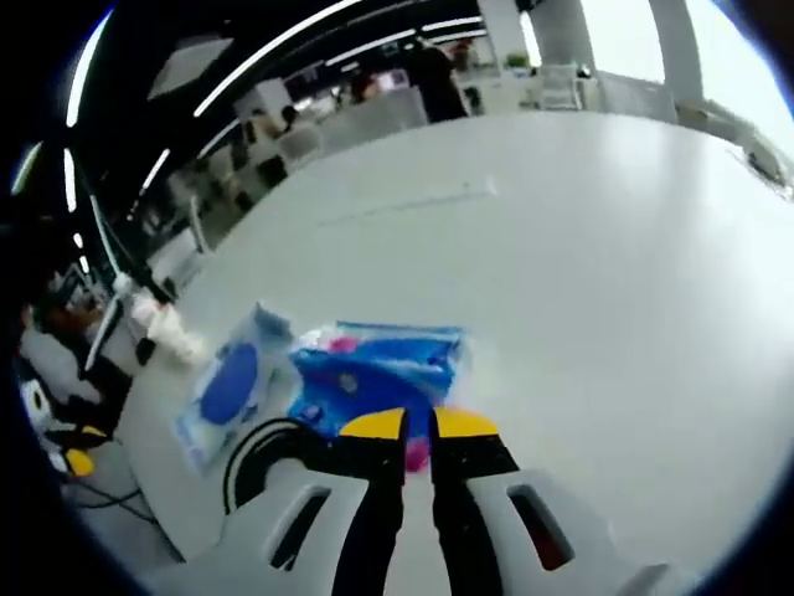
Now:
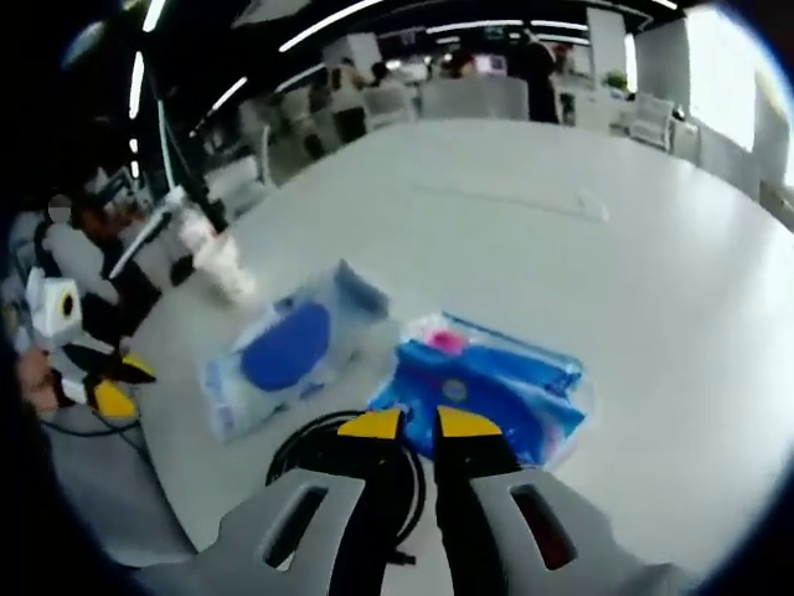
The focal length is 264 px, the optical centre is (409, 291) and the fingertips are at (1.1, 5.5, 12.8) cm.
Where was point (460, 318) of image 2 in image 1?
[353, 323]
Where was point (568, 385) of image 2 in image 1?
[449, 353]
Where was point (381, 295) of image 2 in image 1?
[285, 321]
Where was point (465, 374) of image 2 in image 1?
[350, 366]
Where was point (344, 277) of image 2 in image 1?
[260, 316]
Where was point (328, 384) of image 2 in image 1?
[259, 405]
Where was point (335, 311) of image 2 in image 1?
[259, 345]
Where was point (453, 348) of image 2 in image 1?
[347, 349]
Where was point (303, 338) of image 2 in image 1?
[240, 374]
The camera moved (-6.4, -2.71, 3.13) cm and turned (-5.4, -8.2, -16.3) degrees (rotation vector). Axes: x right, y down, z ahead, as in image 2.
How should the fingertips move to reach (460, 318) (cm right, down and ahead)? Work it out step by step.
Match in image 1: (353, 323)
Lens distortion: small
With the camera's turn undone = (353, 323) rotated by (5.4, 8.2, 16.3) degrees = (388, 287)
Shift in x = 388 - 460 = -72 px
Pixels from centre = 388 - 409 = -21 px
Depth = (focal length · move right - pixels from centre · move ahead) / shift = (264 · (-6.4) - (-21) · 3.13) / (-72) = (-1689.6 - (-65.73)) / (-72) = -1623.87 / (-72) = 22.6 cm
Right of the camera = (x - centre x) · depth / focal length = (460 - 409) · 22.6 / 264 = 4.4 cm
Down from the camera = (y - centre y) · depth / focal length = (318 - 291) · 22.6 / 264 = 2.3 cm
From the fingertips = (right, down, depth) - fingertips = (4.4, 2.3, 22.6) - (1.1, 5.5, 12.8) = (3.3, -3.2, 9.8) cm
Between the fingers? no
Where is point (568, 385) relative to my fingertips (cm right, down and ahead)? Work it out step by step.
Match in image 1: (449, 353)
Lens distortion: too large to triangulate
Depth by eye ≈ 14.9 cm
Right of the camera ≈ 10.9 cm
Down from the camera ≈ 6.5 cm
From the fingertips = (right, down, depth) - fingertips = (10.9, 6.5, 14.9) - (1.1, 5.5, 12.8) = (9.8, 1.0, 2.1) cm
Between the fingers? no
